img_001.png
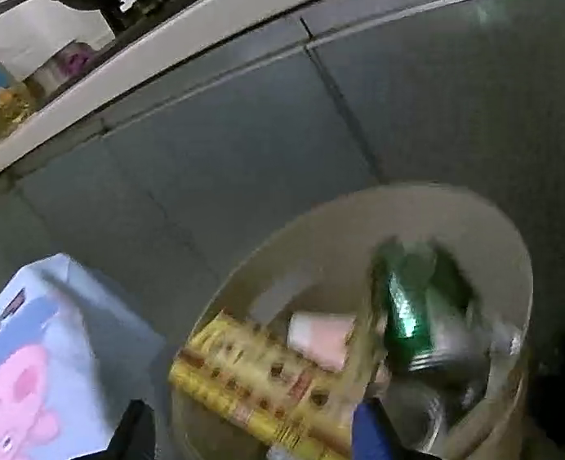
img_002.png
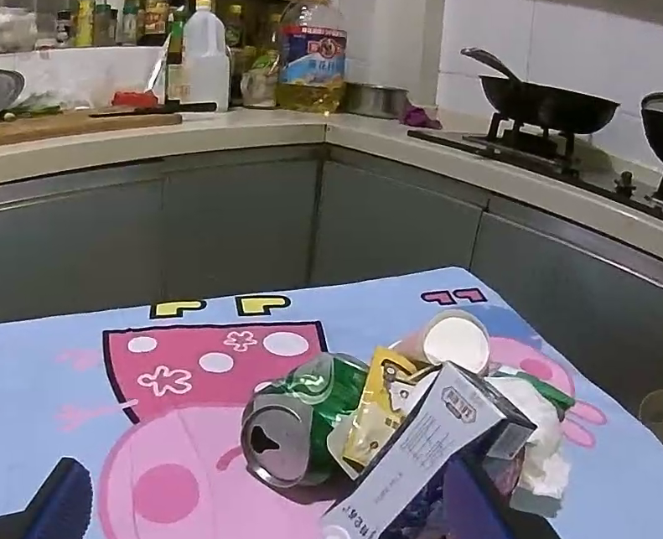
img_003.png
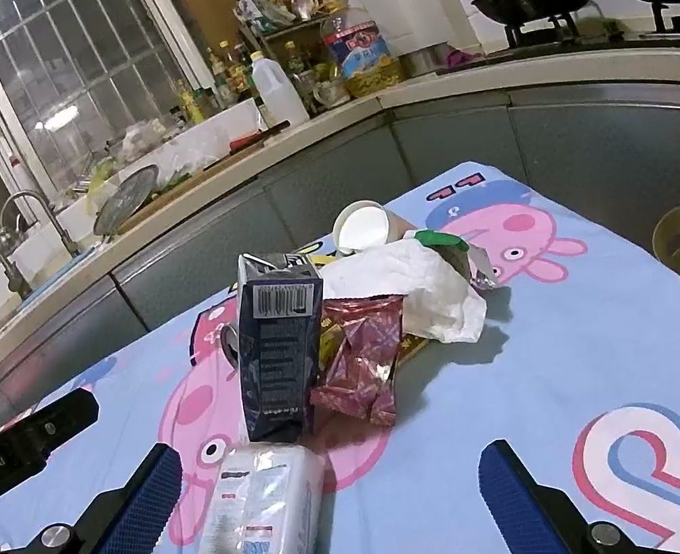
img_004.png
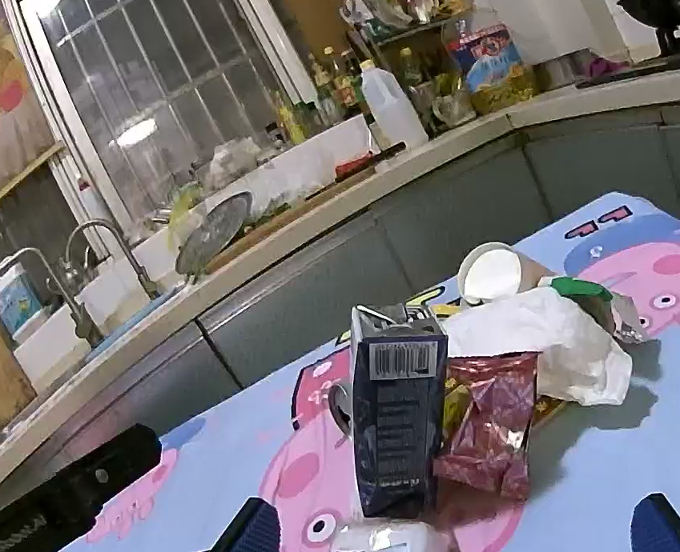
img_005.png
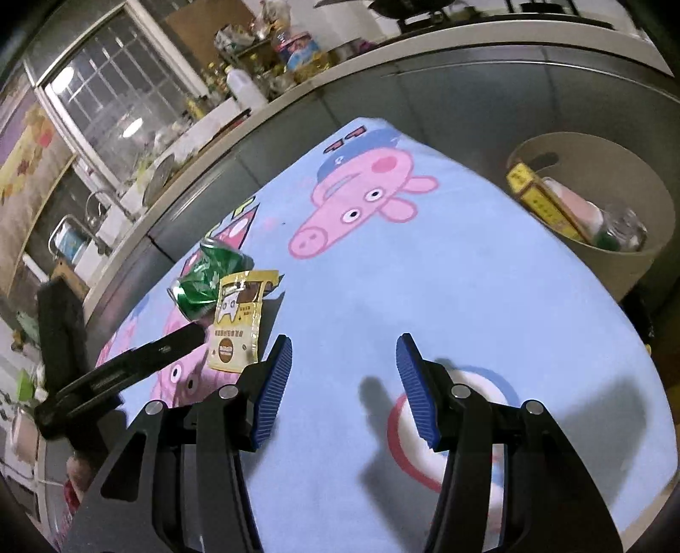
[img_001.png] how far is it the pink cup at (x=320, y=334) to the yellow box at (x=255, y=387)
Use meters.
0.069
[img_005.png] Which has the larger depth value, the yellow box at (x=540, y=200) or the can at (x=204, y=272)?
can
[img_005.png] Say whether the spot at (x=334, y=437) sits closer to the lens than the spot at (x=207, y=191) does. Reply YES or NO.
YES
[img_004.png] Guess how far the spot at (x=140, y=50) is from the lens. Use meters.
1.524
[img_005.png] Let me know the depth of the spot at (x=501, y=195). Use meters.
0.167
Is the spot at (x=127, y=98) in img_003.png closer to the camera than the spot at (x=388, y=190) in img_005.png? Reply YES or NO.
NO
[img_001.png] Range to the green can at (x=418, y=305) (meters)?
0.253
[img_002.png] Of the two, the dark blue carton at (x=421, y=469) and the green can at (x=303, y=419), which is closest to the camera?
dark blue carton
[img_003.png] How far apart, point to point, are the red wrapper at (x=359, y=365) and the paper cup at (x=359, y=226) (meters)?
0.130
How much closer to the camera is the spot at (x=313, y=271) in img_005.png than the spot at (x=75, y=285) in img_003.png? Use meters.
0.513
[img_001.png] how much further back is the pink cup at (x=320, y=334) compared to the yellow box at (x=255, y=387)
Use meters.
0.052
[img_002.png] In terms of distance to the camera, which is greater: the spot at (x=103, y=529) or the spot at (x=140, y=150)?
spot at (x=140, y=150)
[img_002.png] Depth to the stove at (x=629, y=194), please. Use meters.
0.779
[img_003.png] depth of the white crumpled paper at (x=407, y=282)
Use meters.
0.269
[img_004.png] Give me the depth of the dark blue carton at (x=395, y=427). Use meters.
0.242
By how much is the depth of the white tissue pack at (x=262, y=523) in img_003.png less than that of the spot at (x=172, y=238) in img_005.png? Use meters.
0.513
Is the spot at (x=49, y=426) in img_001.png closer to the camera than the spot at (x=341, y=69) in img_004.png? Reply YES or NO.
YES
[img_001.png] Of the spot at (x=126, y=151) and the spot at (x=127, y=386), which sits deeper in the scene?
spot at (x=126, y=151)
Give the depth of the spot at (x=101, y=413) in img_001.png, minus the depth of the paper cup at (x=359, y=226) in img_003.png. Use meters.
-0.088
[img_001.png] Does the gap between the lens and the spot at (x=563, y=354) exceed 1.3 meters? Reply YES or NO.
NO
